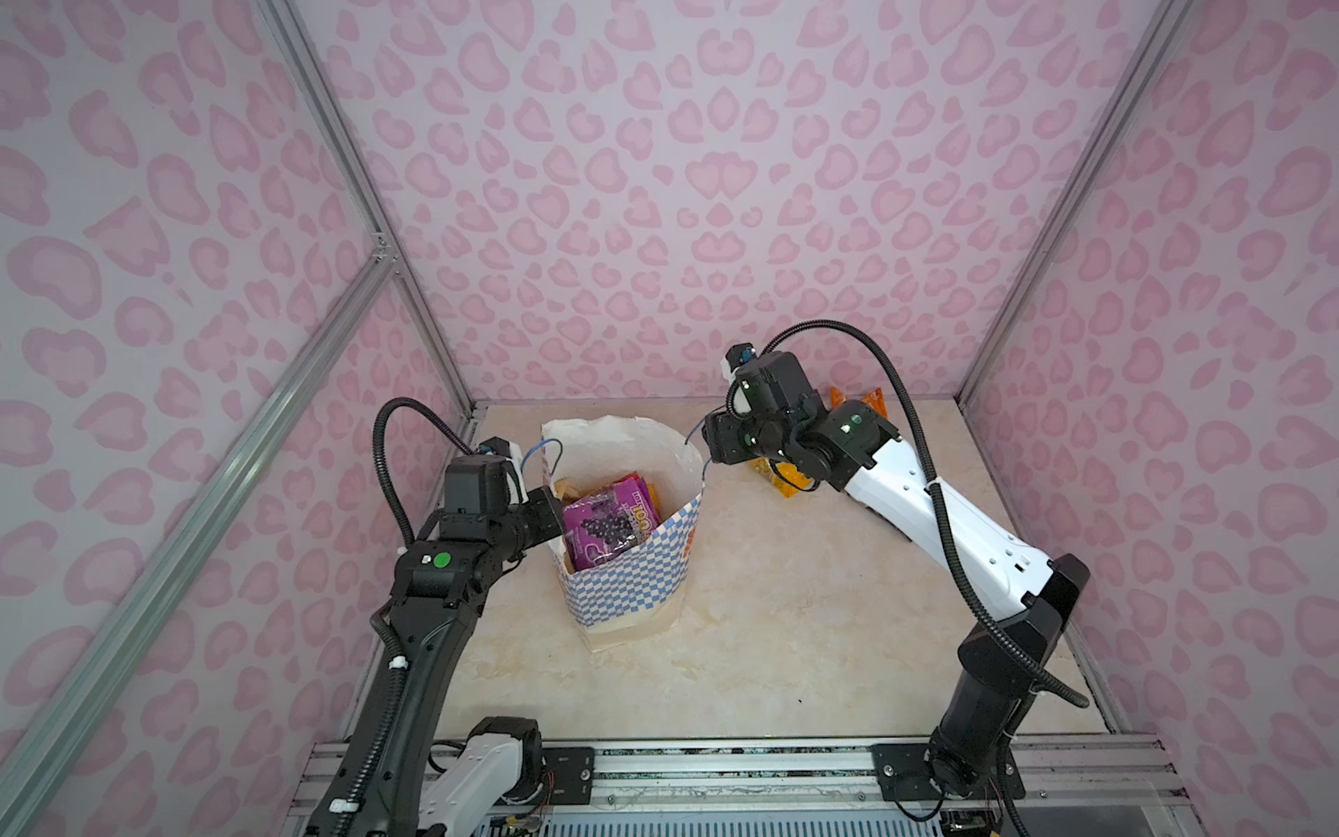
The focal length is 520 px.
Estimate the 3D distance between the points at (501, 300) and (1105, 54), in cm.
106.1
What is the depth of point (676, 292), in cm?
105.3
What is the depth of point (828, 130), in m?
0.838
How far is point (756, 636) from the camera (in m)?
0.883
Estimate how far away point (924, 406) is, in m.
1.225
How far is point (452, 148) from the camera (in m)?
0.840
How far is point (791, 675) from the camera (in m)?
0.843
